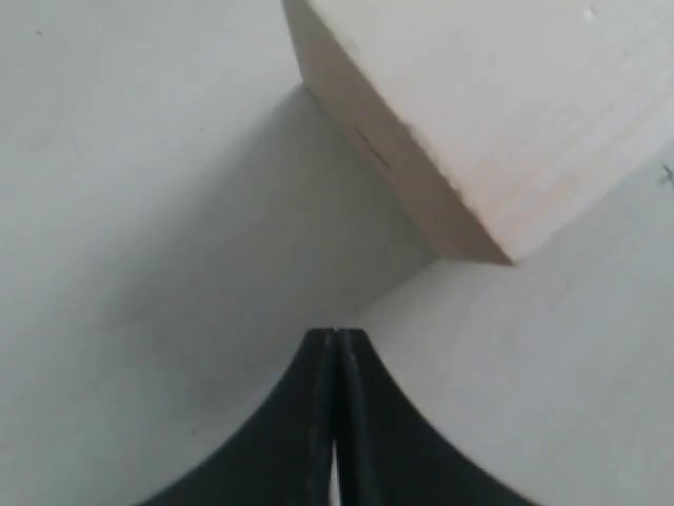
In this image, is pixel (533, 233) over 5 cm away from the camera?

yep

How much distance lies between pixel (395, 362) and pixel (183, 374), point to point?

7.3 cm

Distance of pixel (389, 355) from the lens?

17.9 cm

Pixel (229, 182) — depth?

18.4 cm

